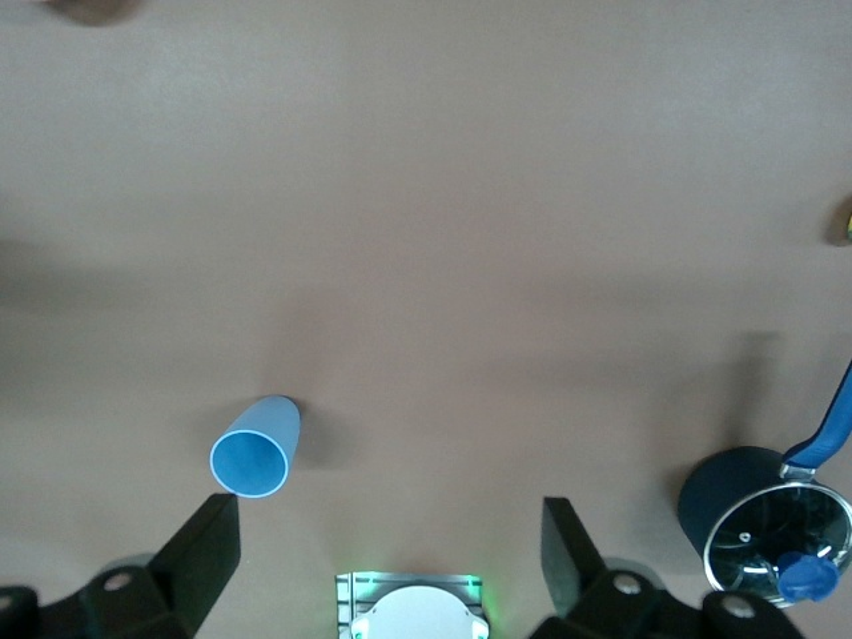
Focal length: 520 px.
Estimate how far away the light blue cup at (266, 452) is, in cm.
54.1
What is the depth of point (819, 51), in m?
0.488
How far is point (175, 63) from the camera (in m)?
0.492
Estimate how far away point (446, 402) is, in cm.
60.4
